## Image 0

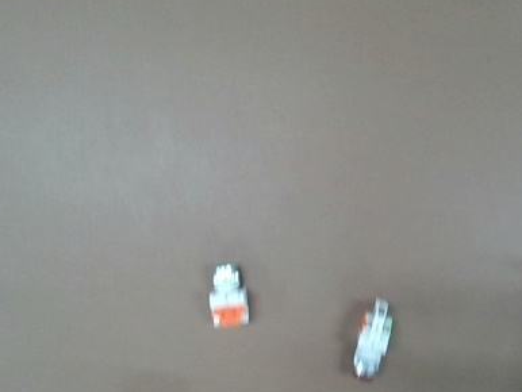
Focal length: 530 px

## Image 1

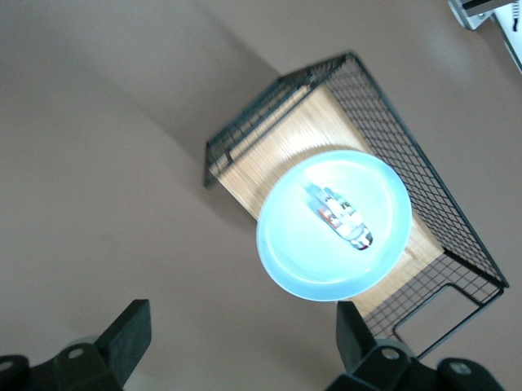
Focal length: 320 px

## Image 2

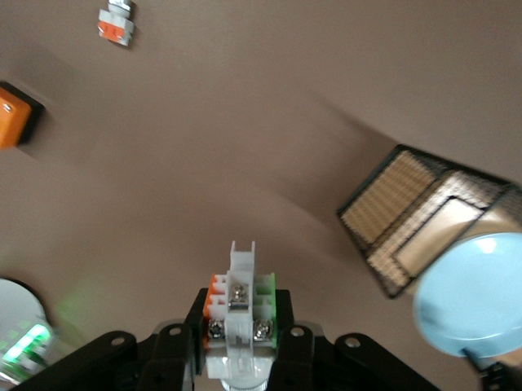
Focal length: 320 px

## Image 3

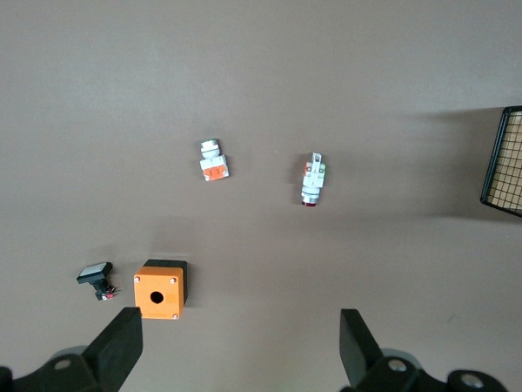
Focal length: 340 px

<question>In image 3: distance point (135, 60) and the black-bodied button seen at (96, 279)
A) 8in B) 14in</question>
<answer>B</answer>
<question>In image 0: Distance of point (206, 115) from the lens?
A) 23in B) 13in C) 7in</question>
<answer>A</answer>
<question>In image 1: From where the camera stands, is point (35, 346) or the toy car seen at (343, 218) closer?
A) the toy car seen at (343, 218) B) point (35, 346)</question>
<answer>A</answer>
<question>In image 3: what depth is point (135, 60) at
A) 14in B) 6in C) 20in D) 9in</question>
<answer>C</answer>
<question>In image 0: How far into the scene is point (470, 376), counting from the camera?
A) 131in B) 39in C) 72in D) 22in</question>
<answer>D</answer>
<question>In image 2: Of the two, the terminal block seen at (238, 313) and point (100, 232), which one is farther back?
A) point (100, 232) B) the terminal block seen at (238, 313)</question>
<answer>A</answer>
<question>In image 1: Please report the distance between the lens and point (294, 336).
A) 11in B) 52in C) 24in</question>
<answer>C</answer>
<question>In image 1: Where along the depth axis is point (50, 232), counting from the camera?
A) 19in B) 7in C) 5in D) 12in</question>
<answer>A</answer>
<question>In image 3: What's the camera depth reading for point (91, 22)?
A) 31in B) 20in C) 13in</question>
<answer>B</answer>
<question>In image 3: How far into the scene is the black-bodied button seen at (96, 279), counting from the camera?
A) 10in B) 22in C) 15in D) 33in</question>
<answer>B</answer>
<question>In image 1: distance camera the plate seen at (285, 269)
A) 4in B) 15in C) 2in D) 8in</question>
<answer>B</answer>
